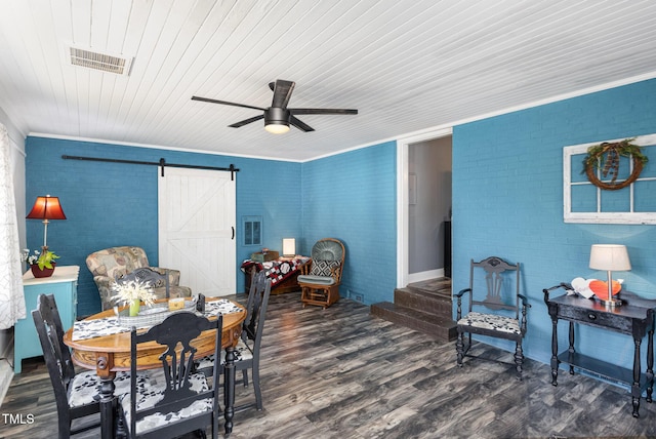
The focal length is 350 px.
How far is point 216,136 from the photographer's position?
16.6 ft

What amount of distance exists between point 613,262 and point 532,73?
63.8 inches

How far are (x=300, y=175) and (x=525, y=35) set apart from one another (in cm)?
542

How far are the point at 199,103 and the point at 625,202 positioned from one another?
401 centimetres

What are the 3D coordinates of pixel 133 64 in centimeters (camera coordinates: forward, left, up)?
(263, 145, 116)

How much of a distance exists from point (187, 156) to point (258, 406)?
457cm

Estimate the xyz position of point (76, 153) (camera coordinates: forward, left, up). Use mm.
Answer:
(5109, 3639, 956)

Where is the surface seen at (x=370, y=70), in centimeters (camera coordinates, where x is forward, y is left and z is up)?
(276, -33, 116)

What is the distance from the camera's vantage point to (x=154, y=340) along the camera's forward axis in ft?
5.70

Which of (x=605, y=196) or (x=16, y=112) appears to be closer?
(x=605, y=196)

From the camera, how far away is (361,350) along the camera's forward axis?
12.6 feet

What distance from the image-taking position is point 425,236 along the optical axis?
6.00 metres

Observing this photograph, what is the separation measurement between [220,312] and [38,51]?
2211 mm

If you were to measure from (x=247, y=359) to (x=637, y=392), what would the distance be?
2887 mm

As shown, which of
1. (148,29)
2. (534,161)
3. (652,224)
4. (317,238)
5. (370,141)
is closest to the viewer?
(148,29)

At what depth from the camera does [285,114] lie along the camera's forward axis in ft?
9.37

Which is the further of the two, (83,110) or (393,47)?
(83,110)

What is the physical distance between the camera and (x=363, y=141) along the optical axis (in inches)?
217

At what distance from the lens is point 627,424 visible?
2.48 meters

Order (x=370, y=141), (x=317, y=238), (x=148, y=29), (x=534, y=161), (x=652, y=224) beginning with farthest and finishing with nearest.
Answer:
1. (x=317, y=238)
2. (x=370, y=141)
3. (x=534, y=161)
4. (x=652, y=224)
5. (x=148, y=29)

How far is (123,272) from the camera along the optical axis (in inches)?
191

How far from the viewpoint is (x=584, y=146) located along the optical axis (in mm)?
3240

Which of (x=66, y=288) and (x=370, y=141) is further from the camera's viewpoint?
(x=370, y=141)
